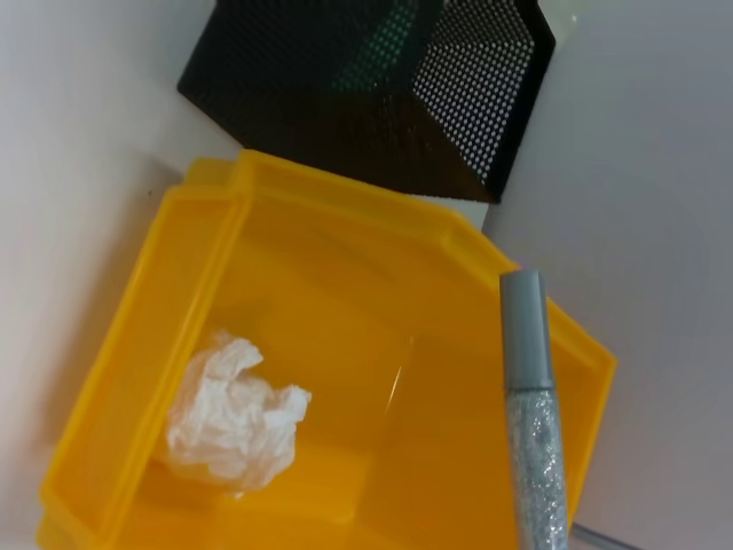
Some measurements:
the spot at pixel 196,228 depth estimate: 22.4 centimeters
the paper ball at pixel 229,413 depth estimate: 24.7 centimeters
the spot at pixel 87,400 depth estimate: 22.2 centimeters
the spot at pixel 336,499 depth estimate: 37.5 centimeters
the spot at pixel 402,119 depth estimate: 21.7 centimeters
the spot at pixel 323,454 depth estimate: 36.3 centimeters
